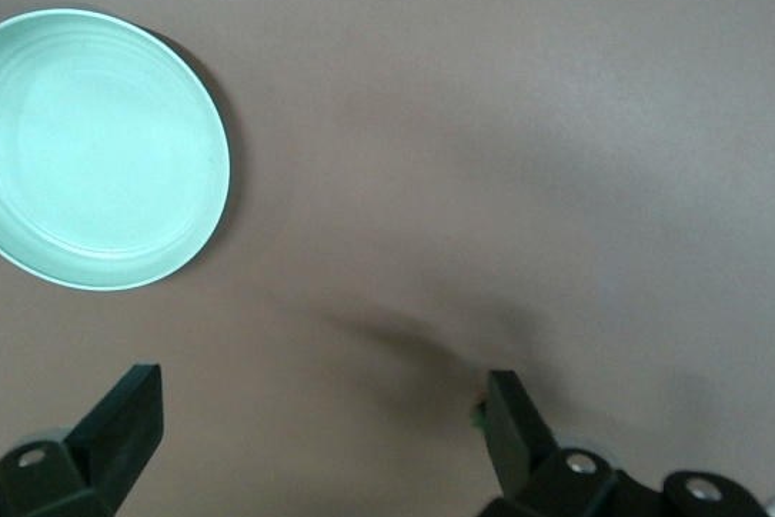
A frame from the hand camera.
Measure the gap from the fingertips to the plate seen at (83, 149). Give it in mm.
316 millimeters.
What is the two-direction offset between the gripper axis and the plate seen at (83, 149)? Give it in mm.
190 millimeters to the left and 71 millimeters up.
